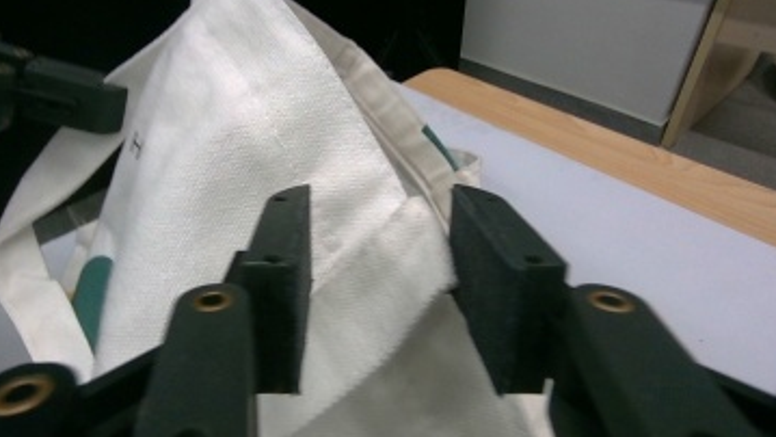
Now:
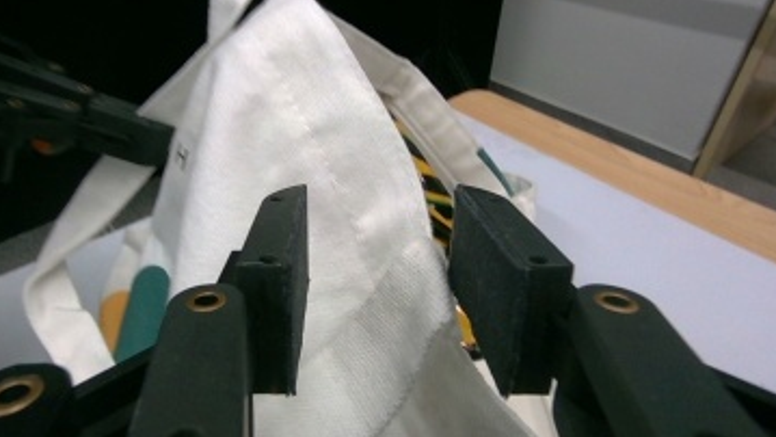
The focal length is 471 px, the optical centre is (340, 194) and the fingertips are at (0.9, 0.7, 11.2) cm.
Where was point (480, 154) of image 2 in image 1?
[425, 131]
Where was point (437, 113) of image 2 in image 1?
[382, 92]
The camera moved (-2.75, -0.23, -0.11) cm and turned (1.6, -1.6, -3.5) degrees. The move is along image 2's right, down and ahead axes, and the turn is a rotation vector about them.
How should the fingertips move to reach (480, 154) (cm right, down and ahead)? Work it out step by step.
Match in image 1: (425, 131)
Lens distortion: small
Corrected for the turn = (425, 131) rotated by (-1.6, 1.6, 3.5) degrees = (442, 150)
Parallax in x = 442 − 480 = -38 px
Pixels from centre = 442 − 340 = 102 px
Depth = (focal length × move right − pixels from centre × move ahead) / parallax = (471 × (-2.75) − 102 × (-0.11)) / (-38) = (-1295.25 − (-11.22)) / (-38) = -1284.03 / (-38) = 33.8 cm
Right of the camera = (x − centre x) × depth / focal length = (480 − 340) × 33.8 / 471 = 10.0 cm
Down from the camera = (y − centre y) × depth / focal length = (154 − 194) × 33.8 / 471 = -2.9 cm
Offset = (right, down, depth) − fingertips = (10.0, -2.9, 33.8) − (0.9, 0.7, 11.2) = (9.1, -3.6, 22.6) cm
If I closed now, would that point be between the fingertips? no
